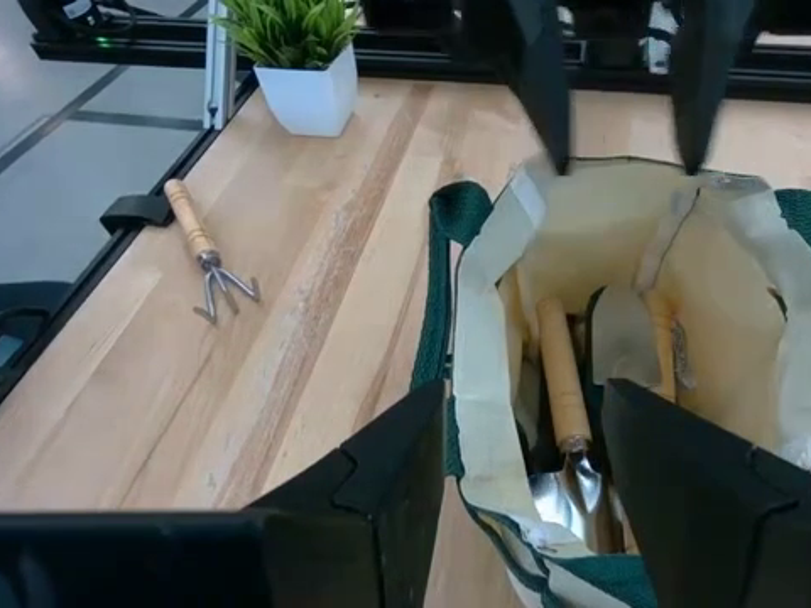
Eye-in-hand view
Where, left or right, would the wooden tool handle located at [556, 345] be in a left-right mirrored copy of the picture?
left
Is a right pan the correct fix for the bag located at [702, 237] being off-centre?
yes
